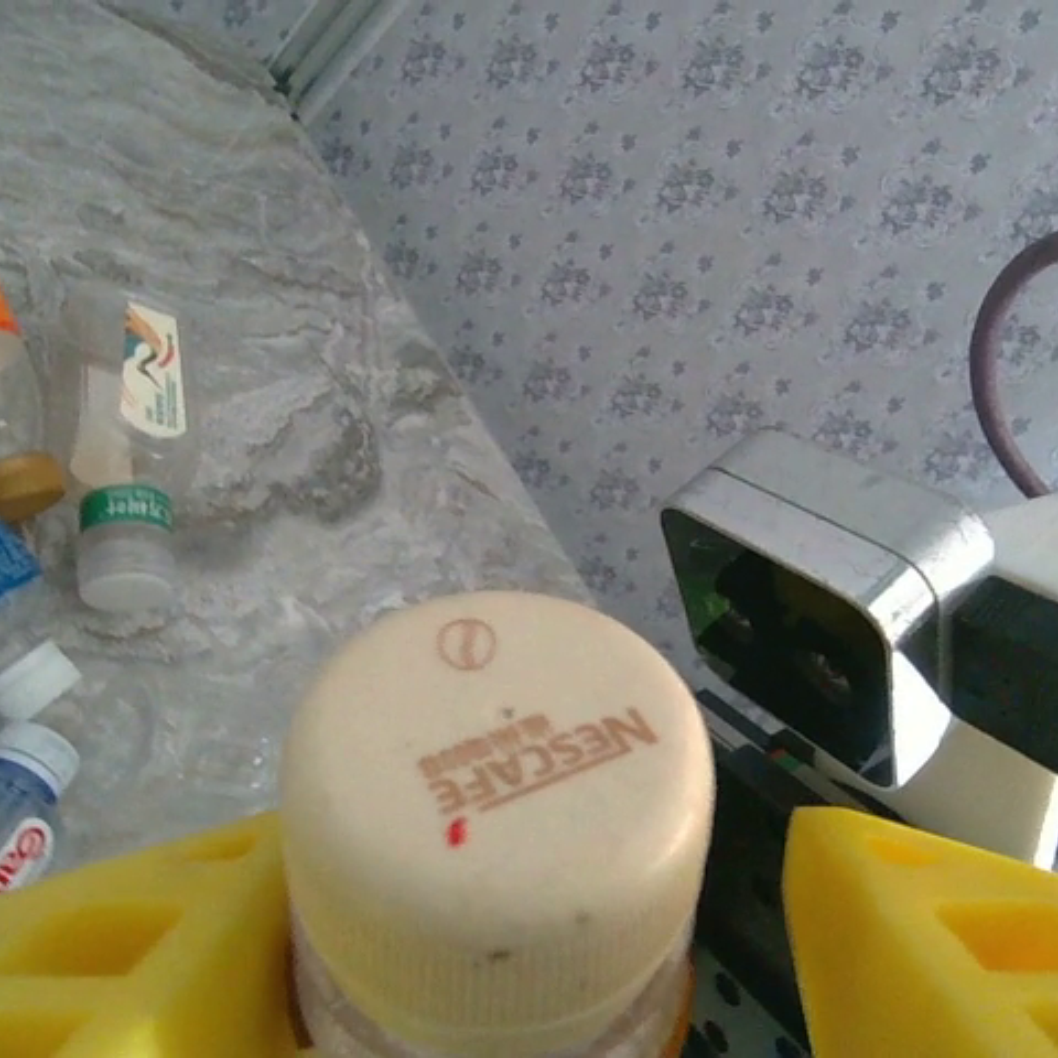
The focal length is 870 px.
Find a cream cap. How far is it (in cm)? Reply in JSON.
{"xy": [501, 770], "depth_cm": 6.0}
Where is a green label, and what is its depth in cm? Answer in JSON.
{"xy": [109, 505], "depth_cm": 38.7}
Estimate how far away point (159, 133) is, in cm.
59.7
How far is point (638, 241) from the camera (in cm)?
71.0
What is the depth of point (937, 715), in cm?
11.8
